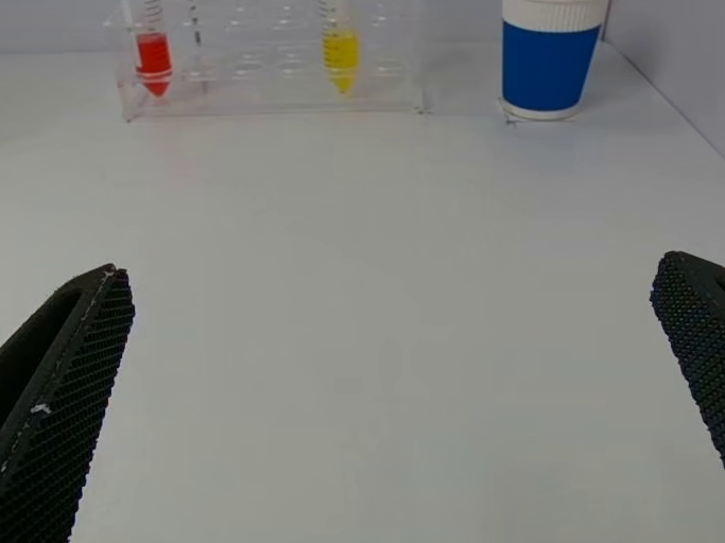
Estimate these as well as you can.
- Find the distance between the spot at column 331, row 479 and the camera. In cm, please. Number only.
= 26.6
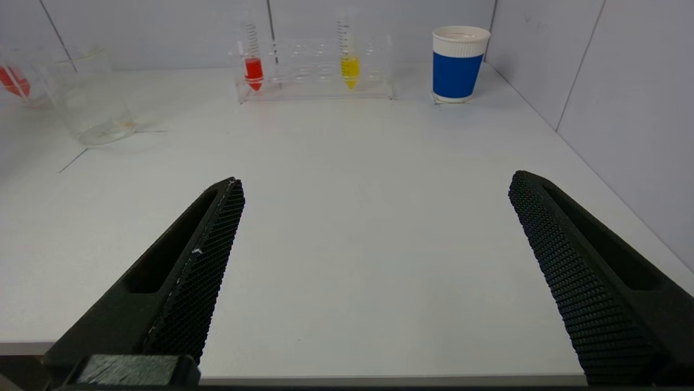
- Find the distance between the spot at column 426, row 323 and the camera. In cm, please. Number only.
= 24.3
